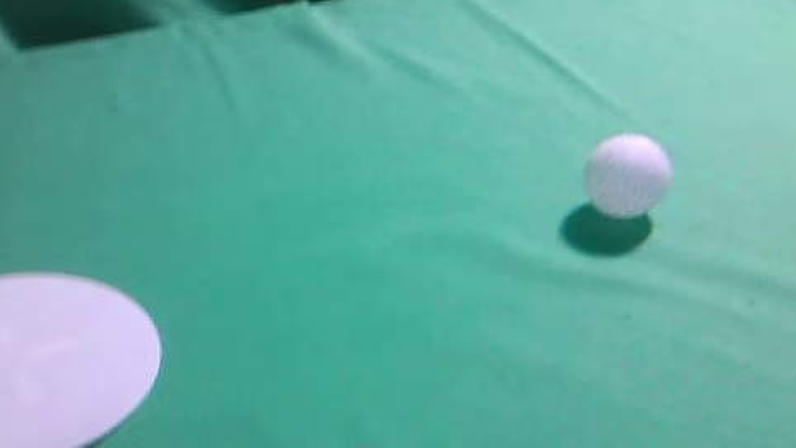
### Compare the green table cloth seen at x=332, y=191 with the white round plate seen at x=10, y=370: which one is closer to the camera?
white round plate

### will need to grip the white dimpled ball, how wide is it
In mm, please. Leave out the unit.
39

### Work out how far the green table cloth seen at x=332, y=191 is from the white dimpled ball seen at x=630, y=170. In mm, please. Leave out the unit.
156

